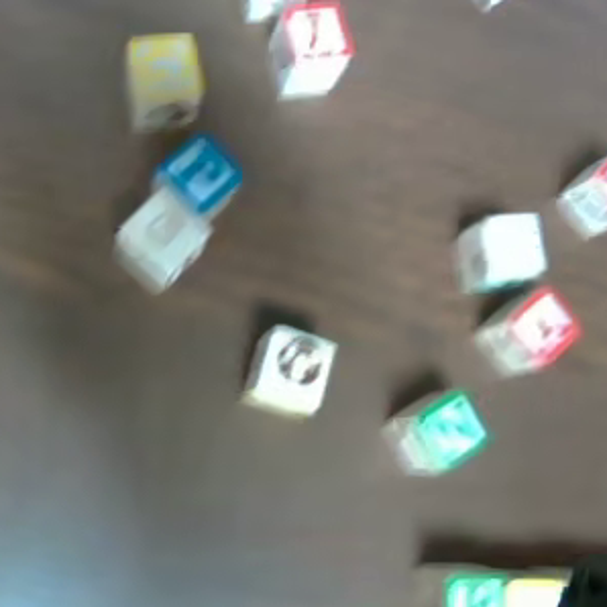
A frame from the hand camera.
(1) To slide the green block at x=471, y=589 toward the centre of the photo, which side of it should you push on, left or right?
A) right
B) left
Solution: A
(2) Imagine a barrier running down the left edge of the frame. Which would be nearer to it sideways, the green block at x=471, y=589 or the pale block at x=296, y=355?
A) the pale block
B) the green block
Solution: A
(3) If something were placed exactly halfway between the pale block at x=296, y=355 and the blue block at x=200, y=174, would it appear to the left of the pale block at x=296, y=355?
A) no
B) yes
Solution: B
